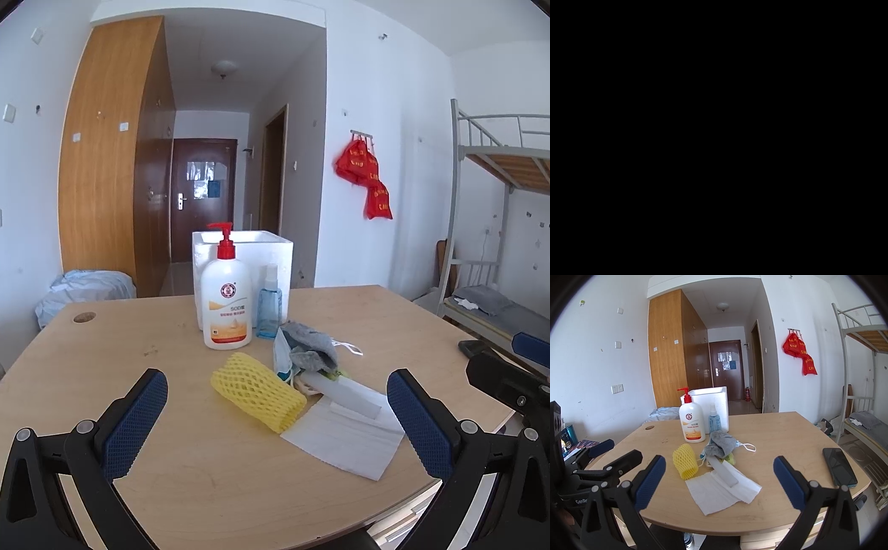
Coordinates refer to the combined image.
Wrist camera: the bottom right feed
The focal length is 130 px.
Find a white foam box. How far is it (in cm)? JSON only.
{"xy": [713, 406], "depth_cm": 44.9}
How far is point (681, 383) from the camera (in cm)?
176.2
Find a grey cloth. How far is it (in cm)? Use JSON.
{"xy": [721, 445], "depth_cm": 34.2}
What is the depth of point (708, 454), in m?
0.324
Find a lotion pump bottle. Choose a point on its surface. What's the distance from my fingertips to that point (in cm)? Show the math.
Where the fingertips would meet: at (720, 455), depth ≈ 12.9 cm
Lotion pump bottle: at (690, 421), depth ≈ 43.3 cm
Ahead = object depth - fingertip depth = 43.3 - 12.9 = 30.4 cm
Right of the fingertips ≈ -9.8 cm
Down from the fingertips ≈ -2.9 cm
Distance = √(ahead² + right² + down²) = √(30.4² + (-9.8)² + (-2.9)²) = 32.1 cm
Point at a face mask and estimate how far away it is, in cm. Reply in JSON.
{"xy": [745, 445], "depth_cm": 41.4}
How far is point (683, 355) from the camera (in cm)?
162.0
